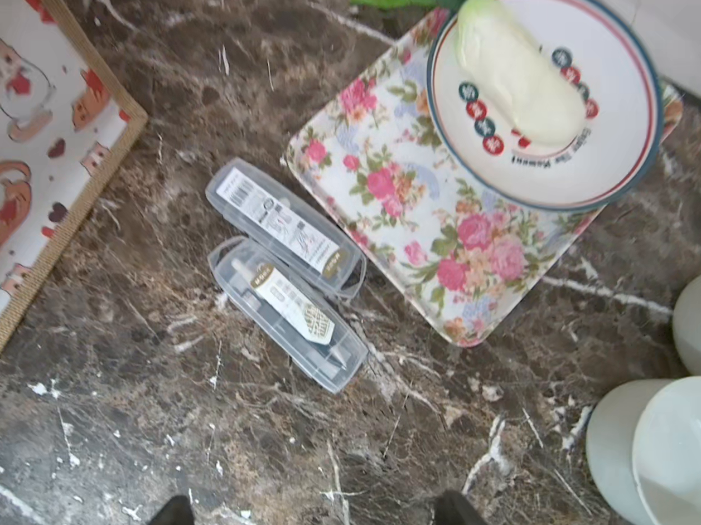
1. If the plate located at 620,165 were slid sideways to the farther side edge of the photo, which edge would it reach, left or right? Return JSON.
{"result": "left"}
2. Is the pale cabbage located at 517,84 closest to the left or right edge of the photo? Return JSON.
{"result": "right"}
